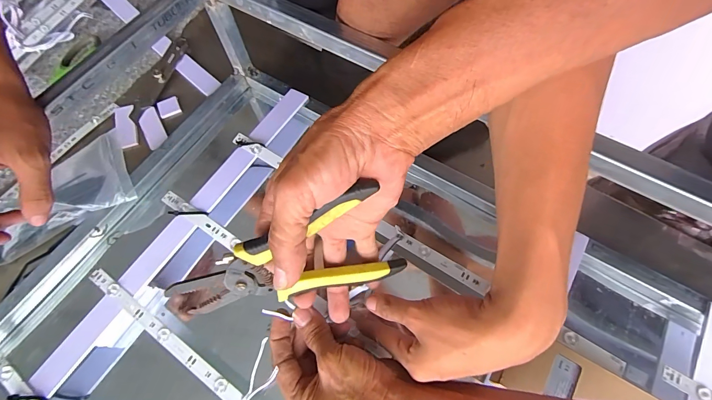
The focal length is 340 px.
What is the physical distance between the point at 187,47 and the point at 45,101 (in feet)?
0.899

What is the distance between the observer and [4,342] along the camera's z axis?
36.2 cm

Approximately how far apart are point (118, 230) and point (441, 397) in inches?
16.12

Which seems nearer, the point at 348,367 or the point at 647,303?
the point at 348,367

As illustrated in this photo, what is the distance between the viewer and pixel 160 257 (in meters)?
0.373

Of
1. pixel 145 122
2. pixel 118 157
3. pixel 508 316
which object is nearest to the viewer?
pixel 508 316

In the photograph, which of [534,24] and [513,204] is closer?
[534,24]

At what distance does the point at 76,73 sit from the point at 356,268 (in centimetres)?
30.6

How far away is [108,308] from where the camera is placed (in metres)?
0.351

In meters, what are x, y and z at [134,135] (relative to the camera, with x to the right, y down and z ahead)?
(-0.301, -0.087, 0.469)

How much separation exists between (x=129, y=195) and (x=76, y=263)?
9.6cm

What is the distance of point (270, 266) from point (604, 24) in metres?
0.232

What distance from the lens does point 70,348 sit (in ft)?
1.090

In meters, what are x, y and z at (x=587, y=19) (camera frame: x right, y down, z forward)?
(0.110, -0.086, 0.164)

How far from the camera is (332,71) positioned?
0.492 meters

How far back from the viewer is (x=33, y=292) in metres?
0.368

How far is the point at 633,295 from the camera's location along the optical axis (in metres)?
0.368

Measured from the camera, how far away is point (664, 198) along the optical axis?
24.8cm

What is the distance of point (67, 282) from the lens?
397 millimetres

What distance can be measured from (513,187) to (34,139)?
355 millimetres

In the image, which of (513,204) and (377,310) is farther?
(377,310)

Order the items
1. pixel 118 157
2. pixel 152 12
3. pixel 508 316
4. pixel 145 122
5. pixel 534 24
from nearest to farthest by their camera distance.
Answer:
pixel 534 24
pixel 508 316
pixel 152 12
pixel 118 157
pixel 145 122

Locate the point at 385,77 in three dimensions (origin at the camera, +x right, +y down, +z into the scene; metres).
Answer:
(0.017, -0.070, 0.198)
